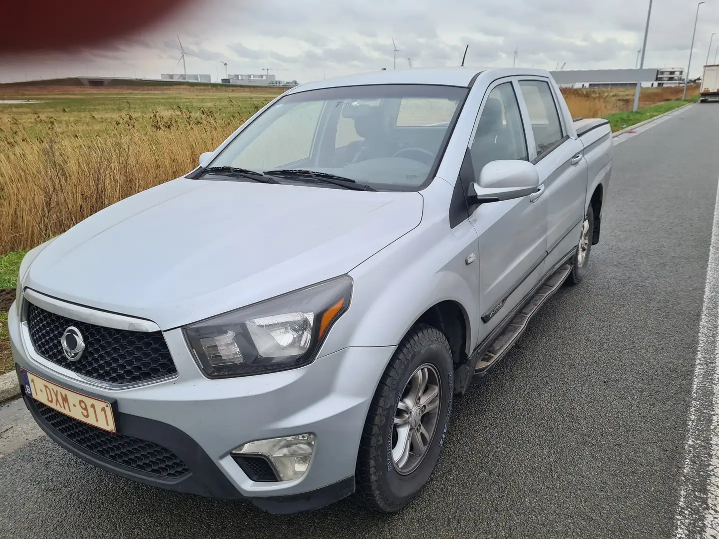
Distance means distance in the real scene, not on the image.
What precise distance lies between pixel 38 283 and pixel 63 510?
3.28ft

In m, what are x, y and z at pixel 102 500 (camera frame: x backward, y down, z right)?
(-2.31, 1.00, -1.11)

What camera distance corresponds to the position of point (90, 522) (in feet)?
7.19

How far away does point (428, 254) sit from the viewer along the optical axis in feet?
7.05

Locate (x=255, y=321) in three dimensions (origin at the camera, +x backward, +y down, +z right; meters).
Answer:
(-1.70, 0.16, -0.33)

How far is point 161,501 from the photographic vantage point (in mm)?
2307

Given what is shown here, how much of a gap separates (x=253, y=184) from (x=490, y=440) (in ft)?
5.78

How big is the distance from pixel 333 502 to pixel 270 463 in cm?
30

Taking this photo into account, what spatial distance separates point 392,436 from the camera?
2.08 metres

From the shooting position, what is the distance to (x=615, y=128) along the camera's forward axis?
19047 millimetres

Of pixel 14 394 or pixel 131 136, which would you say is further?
pixel 131 136

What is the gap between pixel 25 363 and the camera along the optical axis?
2033 millimetres

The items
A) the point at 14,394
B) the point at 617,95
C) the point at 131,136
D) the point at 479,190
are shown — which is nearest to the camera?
the point at 479,190

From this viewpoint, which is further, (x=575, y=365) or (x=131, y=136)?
(x=131, y=136)

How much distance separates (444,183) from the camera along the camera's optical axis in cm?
241

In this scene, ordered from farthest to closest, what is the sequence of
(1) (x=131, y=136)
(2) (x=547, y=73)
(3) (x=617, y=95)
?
(3) (x=617, y=95)
(1) (x=131, y=136)
(2) (x=547, y=73)

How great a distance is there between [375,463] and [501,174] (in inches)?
53.6

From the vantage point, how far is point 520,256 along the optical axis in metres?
3.02

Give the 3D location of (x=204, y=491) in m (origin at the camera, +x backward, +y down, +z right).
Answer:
(-1.77, 0.73, -0.51)

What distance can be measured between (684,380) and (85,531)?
3.22 meters

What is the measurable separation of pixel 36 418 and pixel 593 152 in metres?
4.29

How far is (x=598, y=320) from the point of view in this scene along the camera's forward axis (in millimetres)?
4027

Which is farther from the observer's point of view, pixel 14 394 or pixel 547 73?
pixel 547 73
